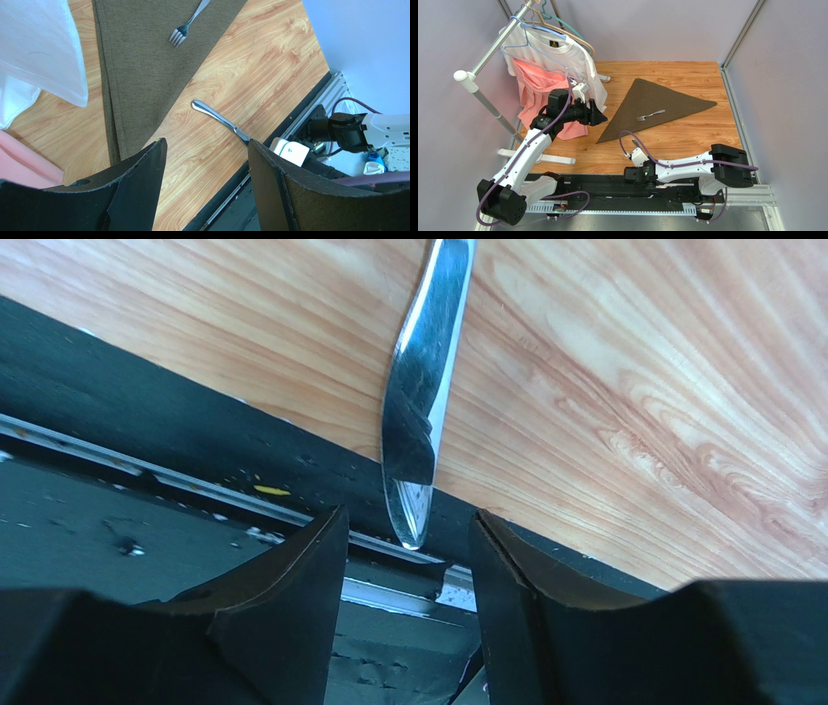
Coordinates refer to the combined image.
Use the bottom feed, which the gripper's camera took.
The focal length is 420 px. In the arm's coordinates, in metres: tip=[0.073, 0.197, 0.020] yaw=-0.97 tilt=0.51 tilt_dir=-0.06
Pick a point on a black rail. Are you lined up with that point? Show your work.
Black rail: at (175, 424)
Spot straight below the gripper: (395, 499)
Error right in the picture ≈ -0.069 m
Error up in the picture ≈ 0.040 m
Picture right, in the arm's axes = (cos(yaw), sin(yaw)) = (cos(-0.97), sin(-0.97)) = (0.565, -0.825)
Picture up, in the arm's axes = (-sin(yaw), cos(yaw)) = (0.825, 0.565)
Move = error right × picture right + error up × picture up = -0.069 × (0.565, -0.825) + 0.040 × (0.825, 0.565) = (-0.006, 0.080) m
Target = tip + move = (0.073, 0.197) + (-0.006, 0.080) = (0.067, 0.277) m
Length of the move = √((-0.006)² + 0.080²) = 0.080 m
Lined up (within 0.02 m)? 0.080 ≥ 0.02, so no
